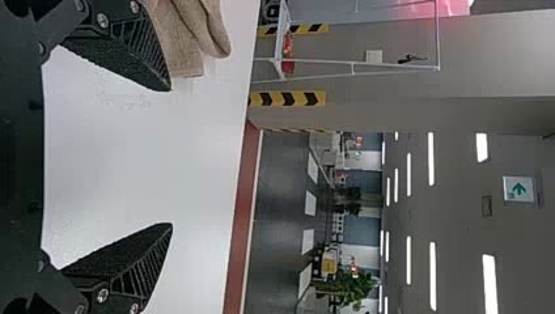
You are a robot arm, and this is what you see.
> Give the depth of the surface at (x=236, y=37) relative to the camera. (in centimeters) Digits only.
55.0
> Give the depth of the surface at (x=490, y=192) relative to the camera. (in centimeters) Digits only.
353.6
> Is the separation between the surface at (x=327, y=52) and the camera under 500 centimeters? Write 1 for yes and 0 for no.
1
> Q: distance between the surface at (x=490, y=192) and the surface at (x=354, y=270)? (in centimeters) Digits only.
697.8
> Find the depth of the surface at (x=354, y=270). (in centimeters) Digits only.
961.6
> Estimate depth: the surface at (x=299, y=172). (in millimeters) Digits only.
5886
